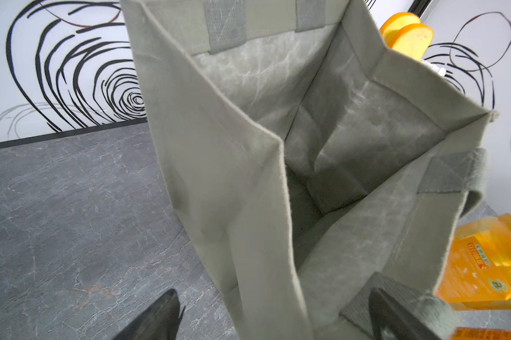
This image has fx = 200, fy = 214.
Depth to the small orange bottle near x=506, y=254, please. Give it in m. 0.223 m
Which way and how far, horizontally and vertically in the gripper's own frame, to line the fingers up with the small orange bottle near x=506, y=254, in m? right: 0.259 m, then down: 0.080 m
